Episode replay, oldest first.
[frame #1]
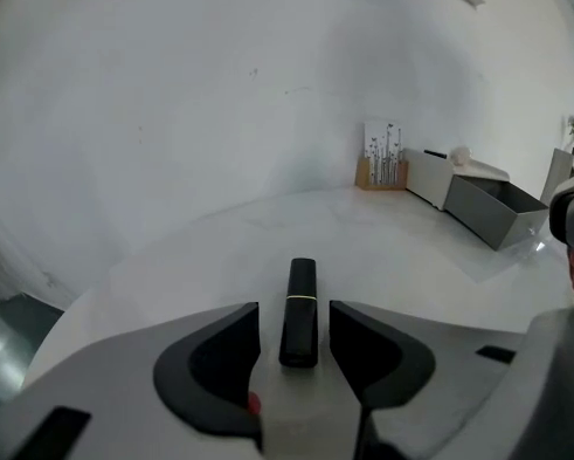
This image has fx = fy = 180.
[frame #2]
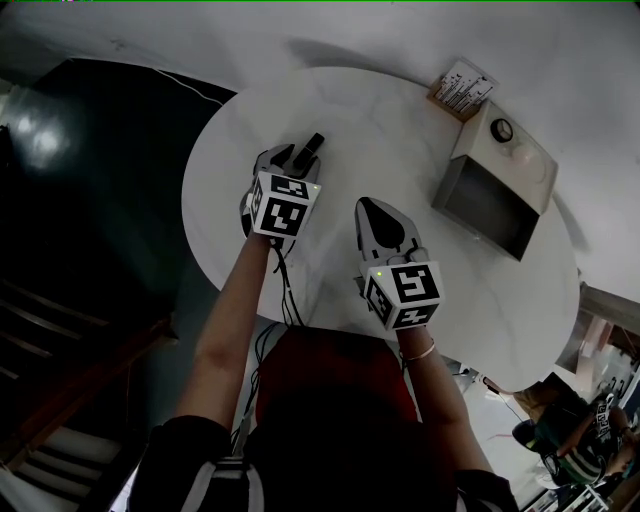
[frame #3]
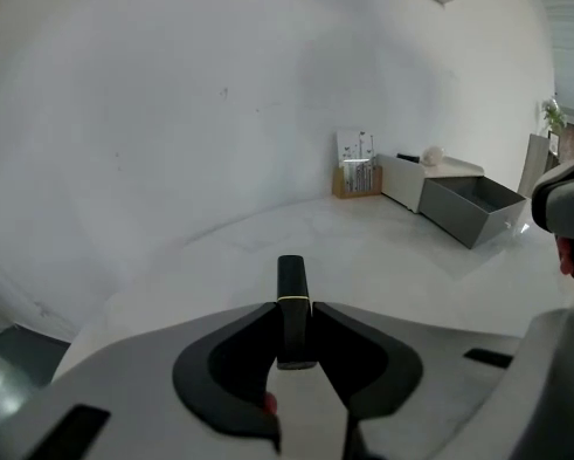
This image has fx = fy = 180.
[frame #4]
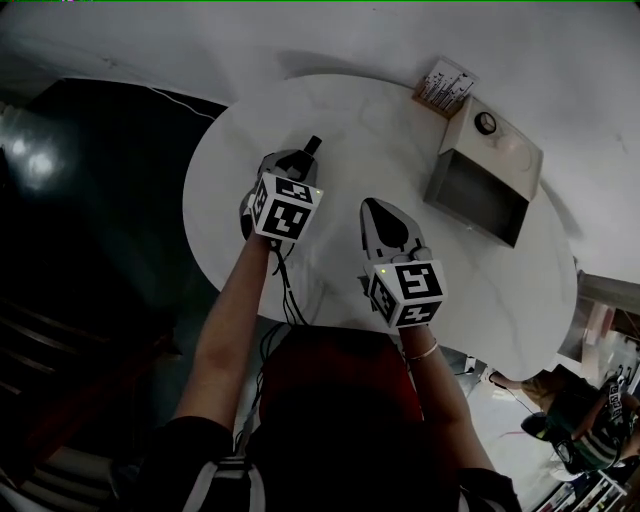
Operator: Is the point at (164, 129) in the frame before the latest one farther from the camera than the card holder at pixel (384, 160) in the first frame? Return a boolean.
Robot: False
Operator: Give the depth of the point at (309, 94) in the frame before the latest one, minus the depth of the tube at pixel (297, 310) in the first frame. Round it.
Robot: 0.17 meters.
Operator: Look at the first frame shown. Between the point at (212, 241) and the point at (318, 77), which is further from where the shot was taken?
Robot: The point at (318, 77).
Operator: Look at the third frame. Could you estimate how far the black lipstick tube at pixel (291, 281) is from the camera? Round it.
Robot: Approx. 0.12 meters.
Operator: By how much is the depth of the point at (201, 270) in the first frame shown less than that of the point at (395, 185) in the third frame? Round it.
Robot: 0.14 meters.
